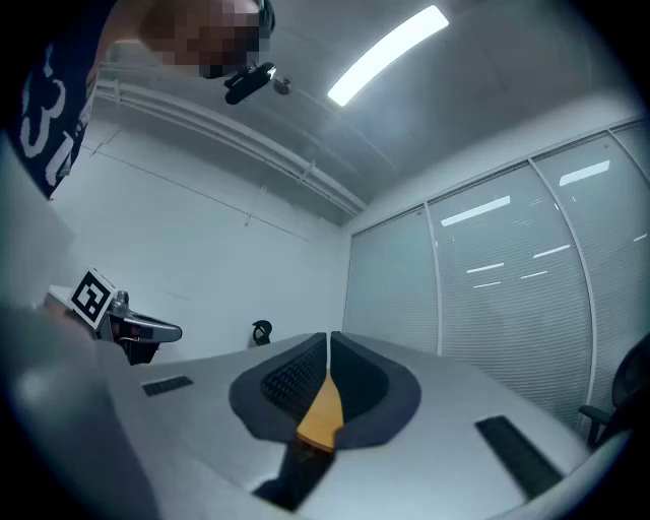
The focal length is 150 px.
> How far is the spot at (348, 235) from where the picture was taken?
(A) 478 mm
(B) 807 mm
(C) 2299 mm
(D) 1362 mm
C
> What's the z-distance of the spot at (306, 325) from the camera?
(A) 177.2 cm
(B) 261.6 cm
A
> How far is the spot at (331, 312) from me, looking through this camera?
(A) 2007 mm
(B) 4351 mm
A
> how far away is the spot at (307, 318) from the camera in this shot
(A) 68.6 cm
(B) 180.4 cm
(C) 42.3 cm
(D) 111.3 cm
B
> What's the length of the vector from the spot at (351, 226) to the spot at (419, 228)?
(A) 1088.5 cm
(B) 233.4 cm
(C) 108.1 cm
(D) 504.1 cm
C
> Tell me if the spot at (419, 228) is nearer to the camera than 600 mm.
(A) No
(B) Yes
A
